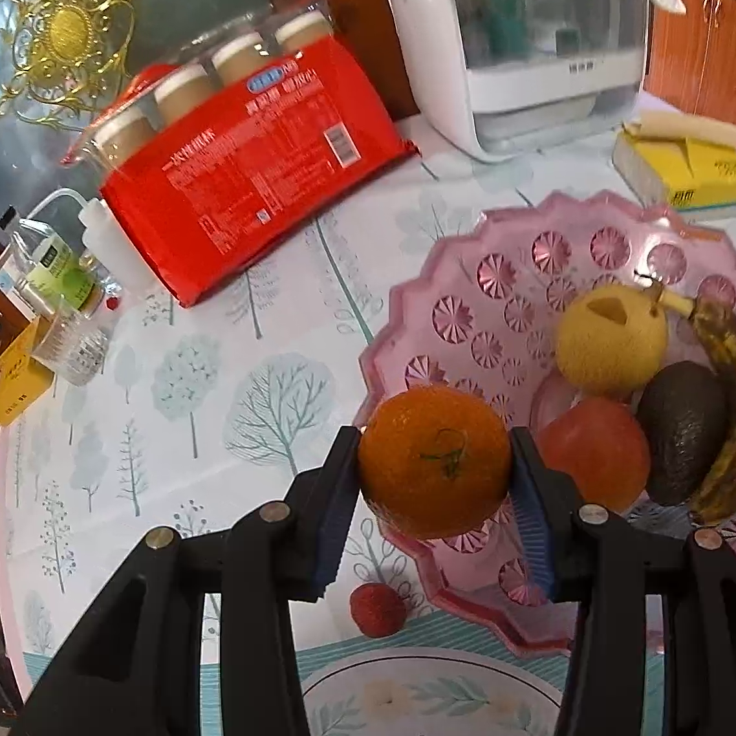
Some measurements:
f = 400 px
I need the width of the tangerine at 435,458. 4.1 cm
I need to know which is nearer the camera, the yellow box at 705,180 or the tangerine at 435,458. Pretty sure it's the tangerine.
How far is the red package from me, looking through this camera? About 31.3 cm from the camera.
